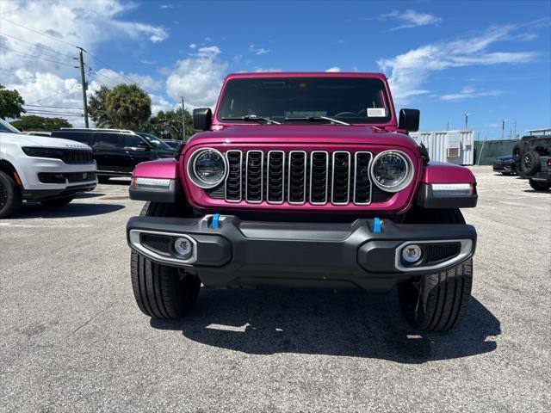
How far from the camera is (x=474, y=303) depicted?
10.8 feet

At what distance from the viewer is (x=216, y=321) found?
9.55ft

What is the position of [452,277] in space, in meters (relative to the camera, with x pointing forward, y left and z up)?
(2.40, -1.08, -0.43)

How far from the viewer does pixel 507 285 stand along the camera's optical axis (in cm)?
374

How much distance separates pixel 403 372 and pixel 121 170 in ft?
41.0

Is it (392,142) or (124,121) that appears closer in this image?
(392,142)

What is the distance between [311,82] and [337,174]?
1603 mm

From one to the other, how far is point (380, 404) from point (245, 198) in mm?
1315

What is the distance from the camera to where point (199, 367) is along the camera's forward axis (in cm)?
229

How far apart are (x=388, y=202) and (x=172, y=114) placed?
73.0 metres

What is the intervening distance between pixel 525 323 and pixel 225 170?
2.47m

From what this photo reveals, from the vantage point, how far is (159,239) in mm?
2262

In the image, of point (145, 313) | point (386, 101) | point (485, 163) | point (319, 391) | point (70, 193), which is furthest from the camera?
point (485, 163)

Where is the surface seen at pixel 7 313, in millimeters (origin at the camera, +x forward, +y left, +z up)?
(2990, 2043, -816)

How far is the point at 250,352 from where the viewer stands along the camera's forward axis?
8.13 ft

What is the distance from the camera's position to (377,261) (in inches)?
79.8

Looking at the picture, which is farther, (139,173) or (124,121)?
(124,121)

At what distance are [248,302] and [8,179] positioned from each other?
5527mm

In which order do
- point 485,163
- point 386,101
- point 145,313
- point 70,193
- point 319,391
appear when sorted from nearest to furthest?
point 319,391, point 145,313, point 386,101, point 70,193, point 485,163

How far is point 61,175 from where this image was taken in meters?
6.96

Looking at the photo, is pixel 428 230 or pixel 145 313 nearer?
pixel 428 230

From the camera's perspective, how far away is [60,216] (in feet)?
23.7

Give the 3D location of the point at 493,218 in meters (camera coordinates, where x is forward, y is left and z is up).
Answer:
(7.61, -4.23, -0.24)
